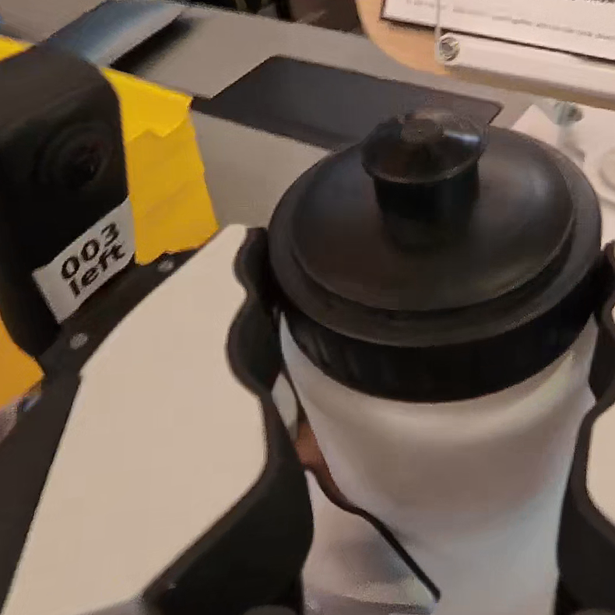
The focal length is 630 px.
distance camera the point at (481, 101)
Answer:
Its depth is about 51.5 cm.
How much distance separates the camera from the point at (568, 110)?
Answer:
It's 43.1 cm away.
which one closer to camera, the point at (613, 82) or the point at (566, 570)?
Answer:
The point at (566, 570) is closest.
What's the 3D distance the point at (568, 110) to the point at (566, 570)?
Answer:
Somewhere around 43.5 cm.
